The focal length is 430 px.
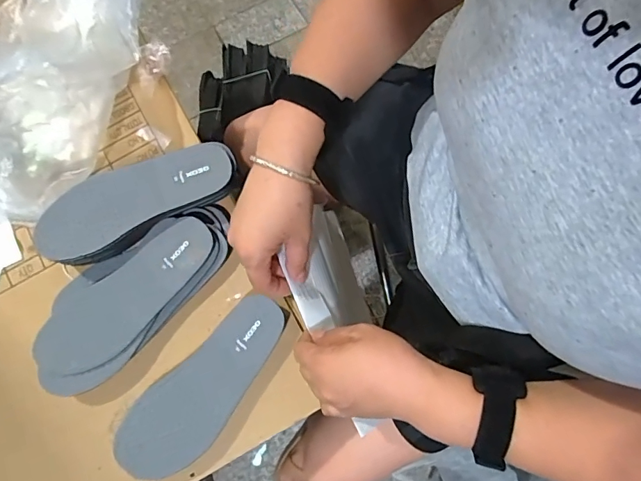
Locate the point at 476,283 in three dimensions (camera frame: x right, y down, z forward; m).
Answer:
(0.127, 0.035, 0.352)

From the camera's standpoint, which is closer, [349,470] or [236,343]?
[236,343]

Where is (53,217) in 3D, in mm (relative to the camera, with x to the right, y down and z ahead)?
(-264, -22, 428)

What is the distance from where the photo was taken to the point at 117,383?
44.0cm

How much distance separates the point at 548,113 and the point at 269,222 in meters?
0.204

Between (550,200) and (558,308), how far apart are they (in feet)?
0.183

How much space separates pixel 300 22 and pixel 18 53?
0.983 m

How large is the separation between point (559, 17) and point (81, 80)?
397 millimetres

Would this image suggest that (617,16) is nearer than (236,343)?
Yes

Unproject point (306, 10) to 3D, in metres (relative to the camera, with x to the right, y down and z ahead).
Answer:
(-0.037, -0.635, 1.198)

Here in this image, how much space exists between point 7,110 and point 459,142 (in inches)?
15.95

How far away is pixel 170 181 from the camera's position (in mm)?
429

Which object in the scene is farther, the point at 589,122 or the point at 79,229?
the point at 79,229

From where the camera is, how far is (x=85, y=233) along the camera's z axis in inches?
16.50

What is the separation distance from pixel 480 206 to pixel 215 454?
34.6 centimetres

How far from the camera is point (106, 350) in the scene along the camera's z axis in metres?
0.420

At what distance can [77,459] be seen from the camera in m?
0.434

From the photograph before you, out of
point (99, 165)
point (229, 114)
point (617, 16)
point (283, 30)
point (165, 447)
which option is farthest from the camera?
point (283, 30)

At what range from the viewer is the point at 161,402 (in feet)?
1.369

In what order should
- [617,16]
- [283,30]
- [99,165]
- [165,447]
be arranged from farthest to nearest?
[283,30]
[99,165]
[165,447]
[617,16]

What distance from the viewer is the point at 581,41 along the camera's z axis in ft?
0.621

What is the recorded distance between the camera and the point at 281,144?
0.331 metres

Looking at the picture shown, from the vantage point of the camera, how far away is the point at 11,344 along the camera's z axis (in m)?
0.453
